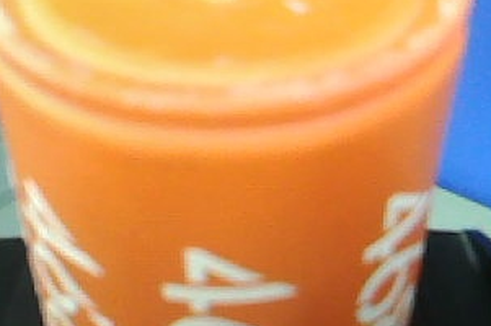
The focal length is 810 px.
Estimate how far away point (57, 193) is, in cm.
6.9
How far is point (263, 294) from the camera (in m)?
0.071
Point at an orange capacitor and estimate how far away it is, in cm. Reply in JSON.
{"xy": [221, 113], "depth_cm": 6.1}
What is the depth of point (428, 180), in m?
0.076
